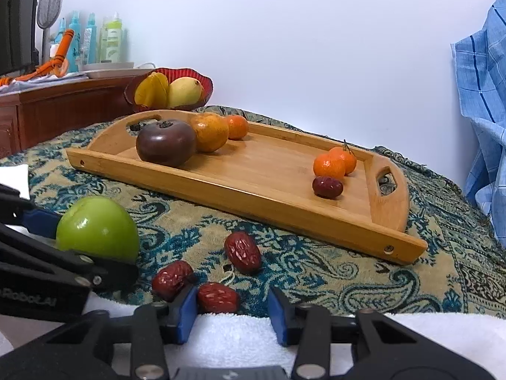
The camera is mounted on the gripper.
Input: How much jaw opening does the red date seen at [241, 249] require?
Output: 2.1 centimeters.
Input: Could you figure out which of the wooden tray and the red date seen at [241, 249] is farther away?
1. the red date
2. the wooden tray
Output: 2
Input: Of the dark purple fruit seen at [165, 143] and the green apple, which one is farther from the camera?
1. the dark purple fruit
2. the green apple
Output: 1
